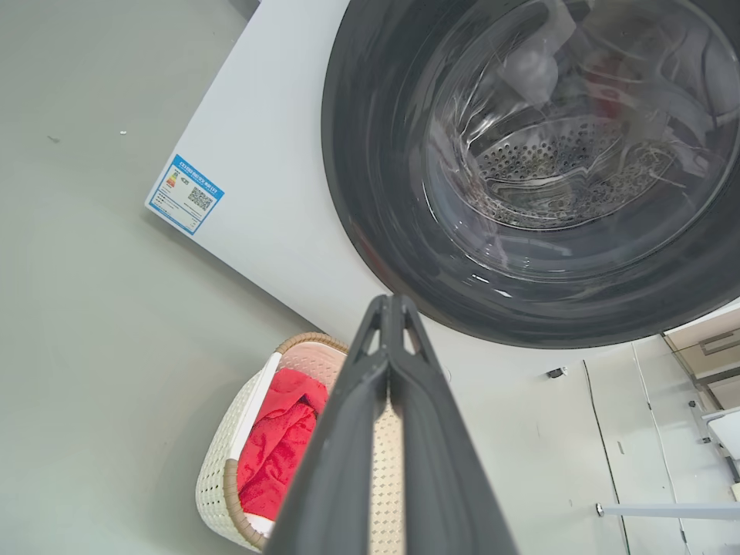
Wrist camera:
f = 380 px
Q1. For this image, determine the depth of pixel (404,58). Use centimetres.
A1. Looks like 33.3cm.

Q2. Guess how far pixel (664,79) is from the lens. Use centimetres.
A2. It's 32.3cm away.

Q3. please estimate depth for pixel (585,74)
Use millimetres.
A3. Pixel (585,74) sits about 352mm away.

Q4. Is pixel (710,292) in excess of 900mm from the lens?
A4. nope

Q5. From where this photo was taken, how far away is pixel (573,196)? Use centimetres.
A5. 43.9cm.

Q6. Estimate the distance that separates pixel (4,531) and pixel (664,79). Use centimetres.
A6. Best guess: 73.0cm.

